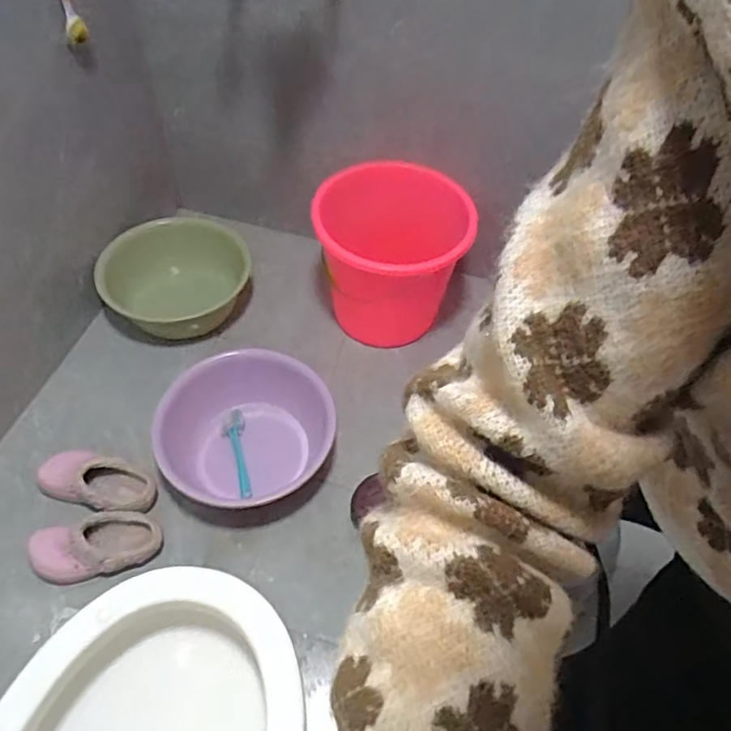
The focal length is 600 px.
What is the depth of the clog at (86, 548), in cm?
110.0
